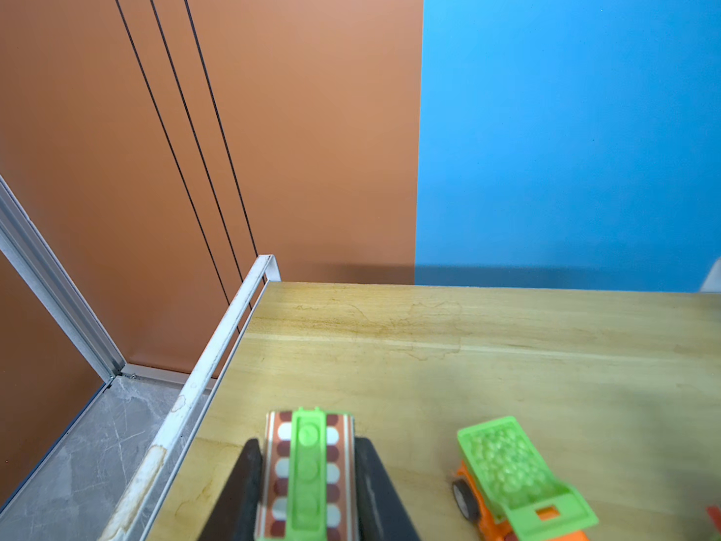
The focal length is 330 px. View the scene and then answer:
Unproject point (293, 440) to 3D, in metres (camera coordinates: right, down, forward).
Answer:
(-0.018, 0.041, 0.085)

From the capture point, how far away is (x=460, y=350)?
0.673 feet

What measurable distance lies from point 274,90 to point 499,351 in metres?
0.28

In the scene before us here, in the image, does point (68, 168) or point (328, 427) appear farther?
point (68, 168)

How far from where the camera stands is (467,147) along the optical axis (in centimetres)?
31.5

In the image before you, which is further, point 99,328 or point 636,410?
point 99,328

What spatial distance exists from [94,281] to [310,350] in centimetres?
53.5

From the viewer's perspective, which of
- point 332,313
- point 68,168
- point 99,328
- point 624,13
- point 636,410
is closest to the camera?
point 636,410

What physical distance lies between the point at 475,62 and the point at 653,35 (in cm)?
11.0

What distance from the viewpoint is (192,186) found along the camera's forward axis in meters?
0.38

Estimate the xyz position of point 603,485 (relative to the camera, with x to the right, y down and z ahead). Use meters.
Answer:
(0.095, 0.081, 0.153)

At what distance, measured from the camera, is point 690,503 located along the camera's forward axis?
14.8cm

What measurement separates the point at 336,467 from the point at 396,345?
129 millimetres

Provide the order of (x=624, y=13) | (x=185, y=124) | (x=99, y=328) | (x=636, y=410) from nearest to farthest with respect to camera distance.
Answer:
(x=636, y=410)
(x=624, y=13)
(x=185, y=124)
(x=99, y=328)

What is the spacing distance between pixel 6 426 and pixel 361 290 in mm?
653

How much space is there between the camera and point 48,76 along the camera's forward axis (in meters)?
0.32

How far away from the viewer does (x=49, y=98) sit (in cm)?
33.4

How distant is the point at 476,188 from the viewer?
1.104ft

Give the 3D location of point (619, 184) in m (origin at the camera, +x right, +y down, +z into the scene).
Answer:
(0.215, -0.069, 0.321)

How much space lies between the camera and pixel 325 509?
0.08 metres

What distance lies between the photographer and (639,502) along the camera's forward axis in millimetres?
148

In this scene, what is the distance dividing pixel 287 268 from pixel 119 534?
1.093 ft

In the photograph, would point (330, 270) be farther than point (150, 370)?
No
